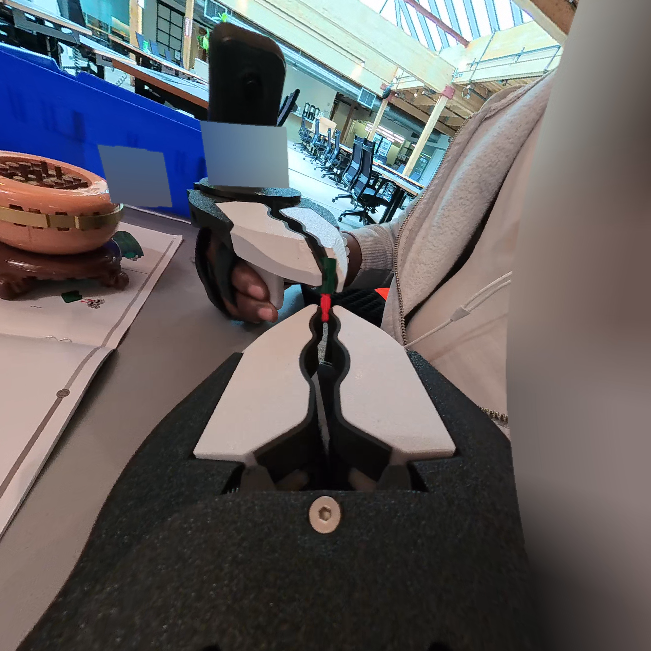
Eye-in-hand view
<question>depth of the brown stand at pixel 58,269</question>
<answer>18.3 cm</answer>
<question>Taking the small red pin at pixel 324,307 as the closer one, how much farther is the beige hoodie at pixel 458,246?</question>
<answer>11.3 cm</answer>
<question>which one is more distant the spot at 147,566 or the open instruction booklet at pixel 70,317</question>
<answer>the open instruction booklet at pixel 70,317</answer>
<question>how far apart the brown stand at pixel 58,269 and the spot at 512,52</question>
<answer>672.7 cm</answer>
<question>What is the depth value of the spot at 112,418?</question>
<answer>14.7 cm</answer>
<question>between the spot at 534,26 and the spot at 92,462 which is further from camera</question>
<answer>the spot at 534,26</answer>
